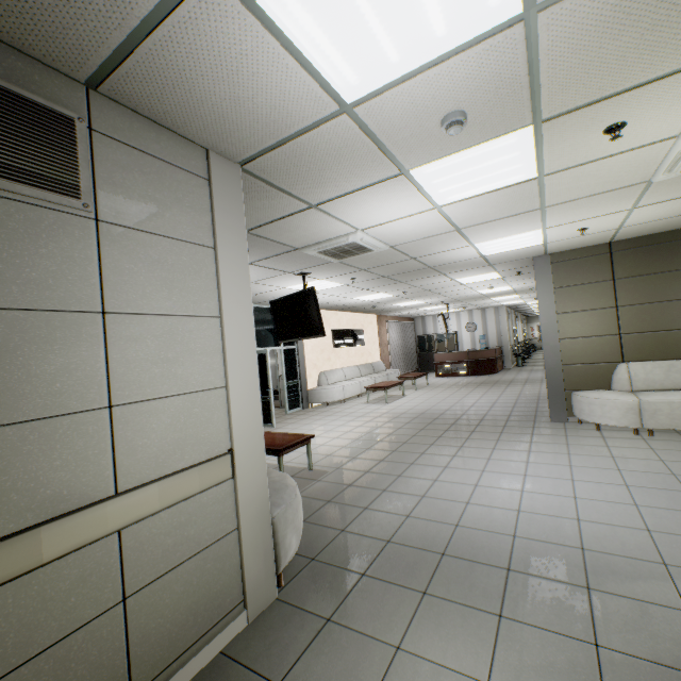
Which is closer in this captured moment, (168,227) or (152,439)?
(152,439)

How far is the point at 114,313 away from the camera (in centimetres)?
181

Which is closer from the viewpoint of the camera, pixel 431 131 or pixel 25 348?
pixel 25 348

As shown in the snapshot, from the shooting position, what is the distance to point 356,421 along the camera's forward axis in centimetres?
834

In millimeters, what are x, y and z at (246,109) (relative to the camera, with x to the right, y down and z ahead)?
(-564, -1387, 2041)

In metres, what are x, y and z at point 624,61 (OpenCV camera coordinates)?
(1.62, -1.59, 1.94)

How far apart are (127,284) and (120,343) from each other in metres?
0.33

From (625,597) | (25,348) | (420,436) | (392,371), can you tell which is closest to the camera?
(25,348)

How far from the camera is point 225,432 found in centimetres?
233

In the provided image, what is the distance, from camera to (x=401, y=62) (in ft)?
5.92

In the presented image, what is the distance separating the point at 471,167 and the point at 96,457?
3420 mm

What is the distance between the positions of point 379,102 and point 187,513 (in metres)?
2.76

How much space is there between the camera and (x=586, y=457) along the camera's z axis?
186 inches

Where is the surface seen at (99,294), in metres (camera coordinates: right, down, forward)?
(-1.24, -0.24, 1.76)

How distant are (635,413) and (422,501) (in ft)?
13.4

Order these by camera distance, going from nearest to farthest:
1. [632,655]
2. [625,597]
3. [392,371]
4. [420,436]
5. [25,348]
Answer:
[25,348] → [632,655] → [625,597] → [420,436] → [392,371]

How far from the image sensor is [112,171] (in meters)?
1.87

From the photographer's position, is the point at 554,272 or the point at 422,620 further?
the point at 554,272

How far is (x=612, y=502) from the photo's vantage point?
3459 mm

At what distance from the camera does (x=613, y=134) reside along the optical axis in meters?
2.68

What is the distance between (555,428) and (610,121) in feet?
17.4

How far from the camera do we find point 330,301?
1044cm

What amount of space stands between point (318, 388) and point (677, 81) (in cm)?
985
